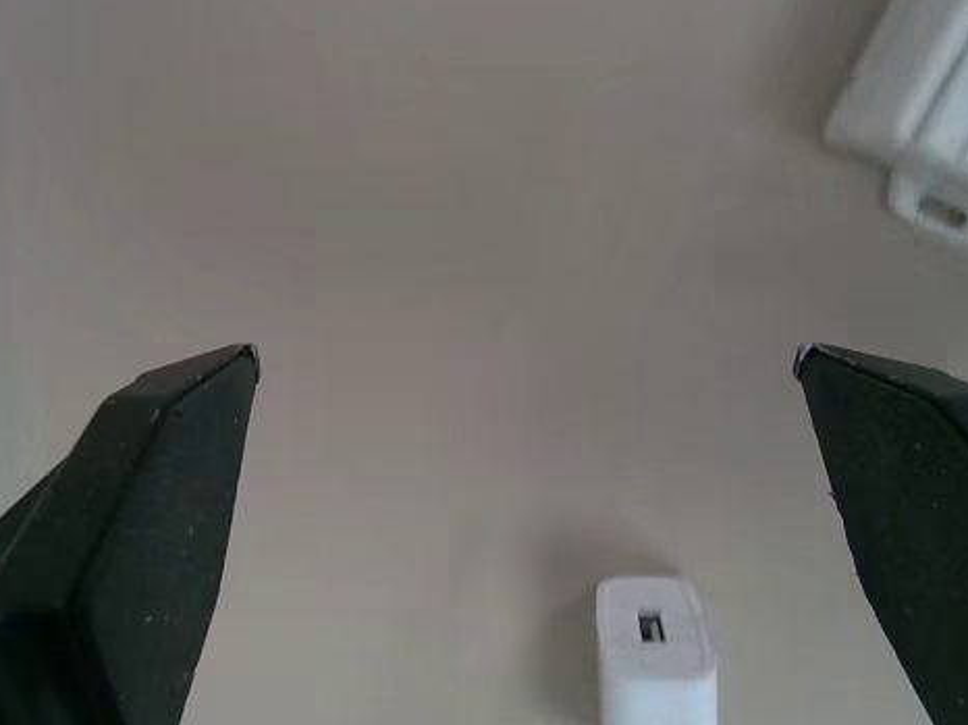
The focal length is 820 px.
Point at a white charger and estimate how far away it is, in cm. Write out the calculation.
Location: (657, 694)
Edges: (598, 693), (717, 689)
Size in pixels = √((717 - 598)² + (693 - 689)²) = 119 px
True size ≈ 2.3 cm
Distance = focal length × true size / size in pixels = 820 × 2.3 / 119 = 15.8 cm
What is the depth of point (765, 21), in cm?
15.7
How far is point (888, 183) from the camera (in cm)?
16.1
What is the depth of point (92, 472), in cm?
6.8
